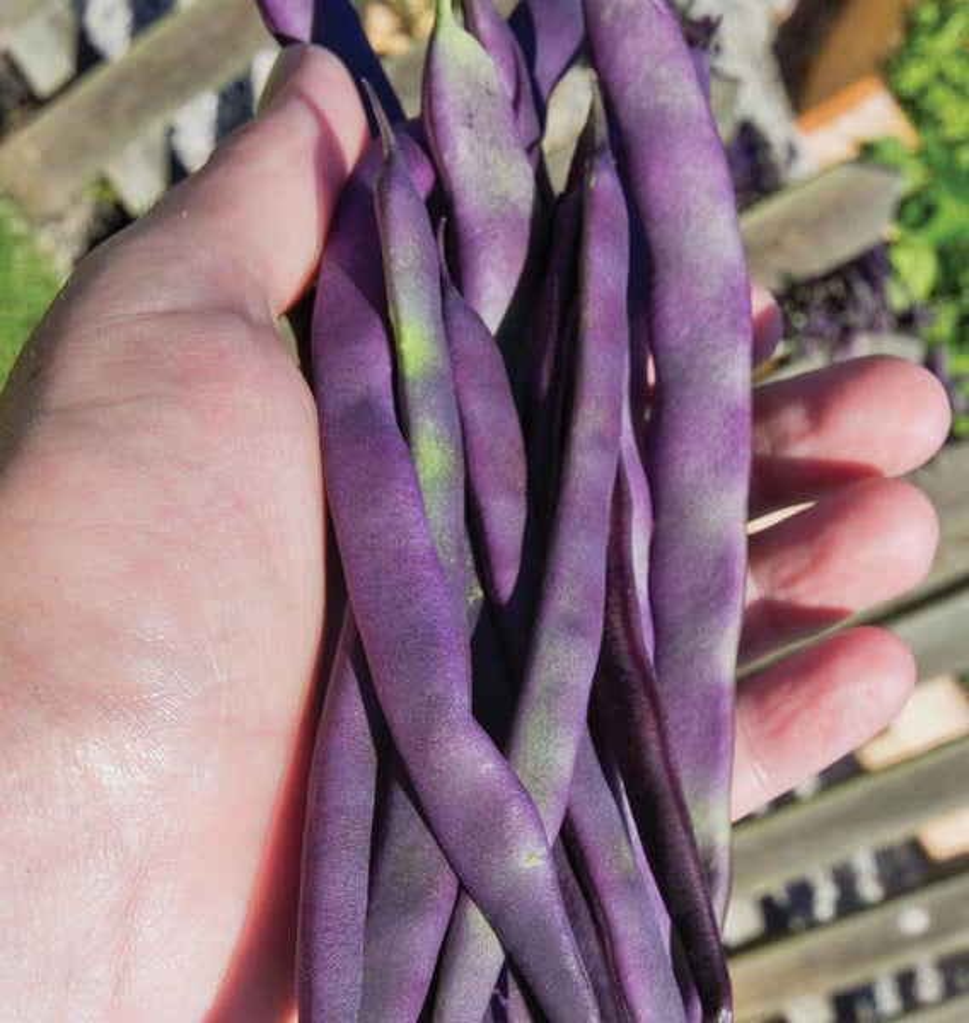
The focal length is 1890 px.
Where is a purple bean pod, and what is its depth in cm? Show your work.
Pixel: (338, 843)
Edges: (324, 1020), (348, 611)
Size in the image = sqrt((348 - 324)^2 + (1020 - 611)^2) = 410 px
Real size: about 6.8 cm
Depth = focal length * real size / size in the image = 1890 * 6.8 / 410 = 31.3 cm
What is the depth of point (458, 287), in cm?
35.4
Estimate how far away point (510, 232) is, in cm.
35.3
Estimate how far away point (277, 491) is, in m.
0.334
